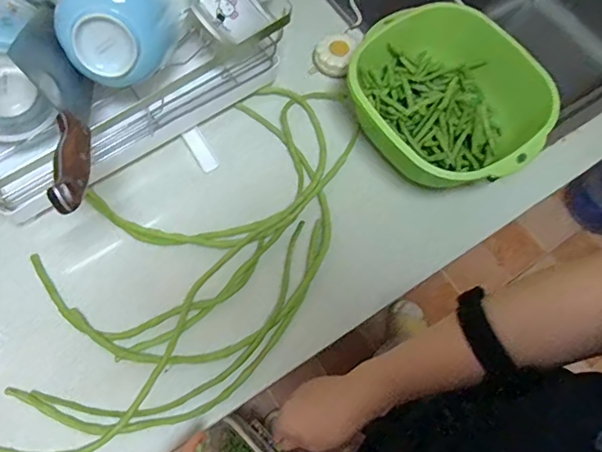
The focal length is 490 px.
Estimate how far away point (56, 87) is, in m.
0.45
